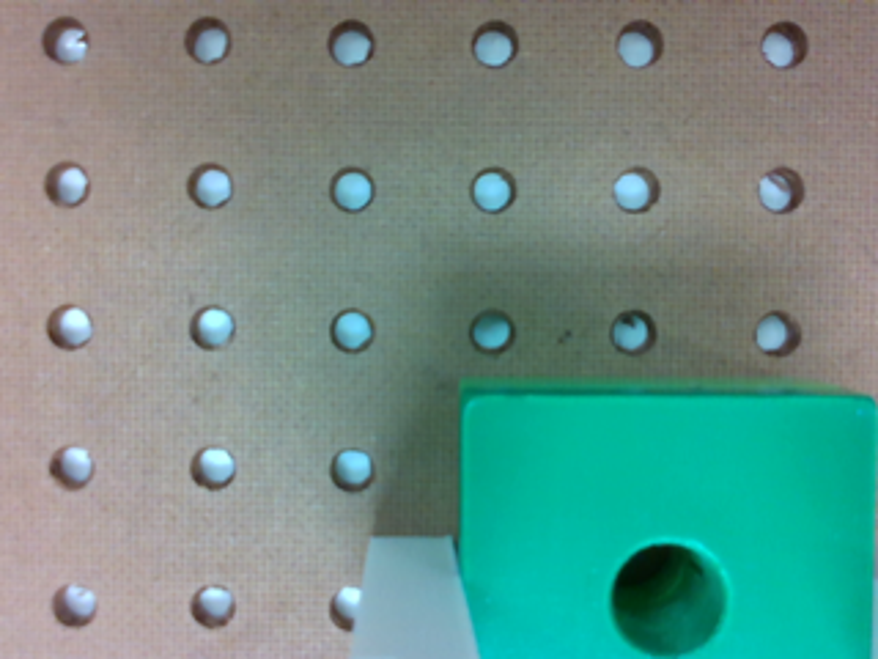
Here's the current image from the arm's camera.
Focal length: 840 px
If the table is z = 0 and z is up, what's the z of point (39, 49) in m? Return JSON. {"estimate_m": 0.000}
